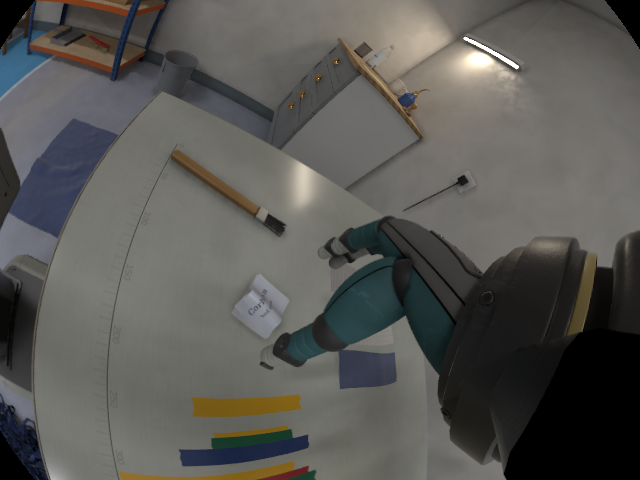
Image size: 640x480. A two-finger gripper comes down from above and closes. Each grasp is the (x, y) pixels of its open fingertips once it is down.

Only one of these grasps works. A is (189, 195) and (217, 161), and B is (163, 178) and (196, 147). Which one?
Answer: A

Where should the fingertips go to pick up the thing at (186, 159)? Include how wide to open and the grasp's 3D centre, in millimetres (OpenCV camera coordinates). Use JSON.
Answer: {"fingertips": [[221, 205], [233, 185]], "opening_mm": 33, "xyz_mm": [-98, -48, 223]}

